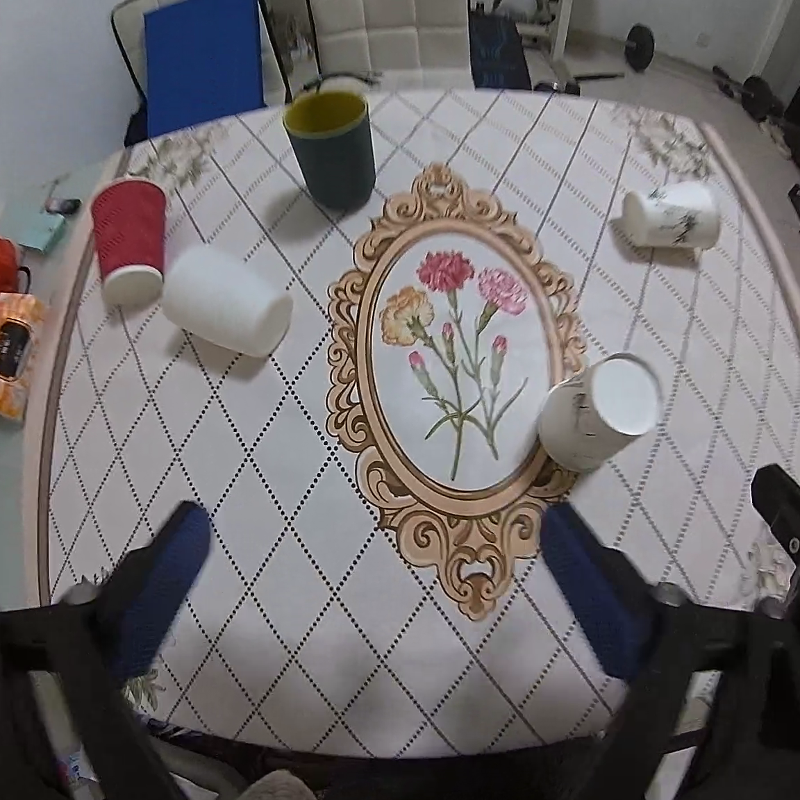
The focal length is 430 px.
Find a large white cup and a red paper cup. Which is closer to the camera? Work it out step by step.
Large white cup: at (216, 299), depth: about 29.8 cm
Red paper cup: at (127, 209), depth: about 33.8 cm
Compare the depths: 29.8 < 33.8
Answer: large white cup
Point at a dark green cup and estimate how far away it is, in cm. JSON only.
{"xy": [343, 171], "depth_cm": 33.7}
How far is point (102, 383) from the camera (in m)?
0.36
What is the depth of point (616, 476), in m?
0.28
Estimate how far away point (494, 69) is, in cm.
123.6
